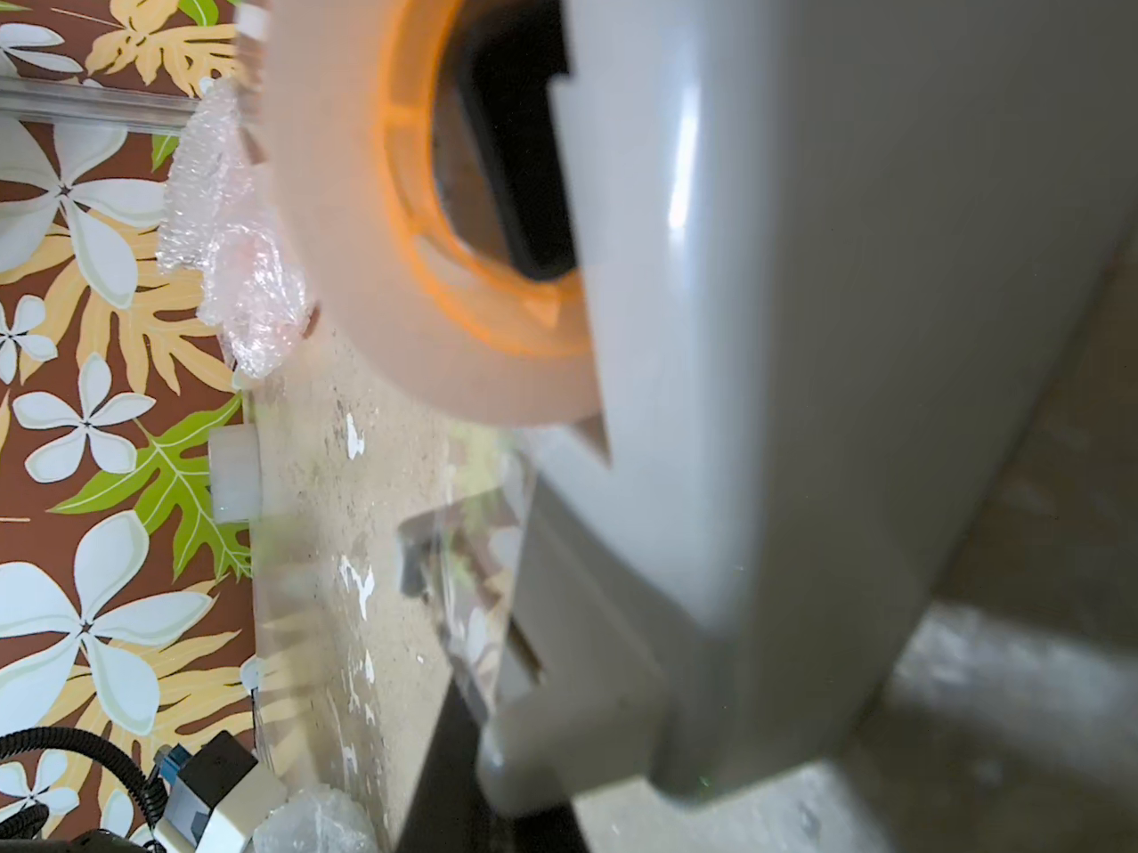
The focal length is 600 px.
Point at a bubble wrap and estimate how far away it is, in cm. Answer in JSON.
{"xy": [315, 837], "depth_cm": 26.0}
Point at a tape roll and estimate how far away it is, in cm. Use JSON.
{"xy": [505, 354], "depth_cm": 5.1}
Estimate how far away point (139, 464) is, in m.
0.774
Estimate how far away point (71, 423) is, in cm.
74.2
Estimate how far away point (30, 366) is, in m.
0.726
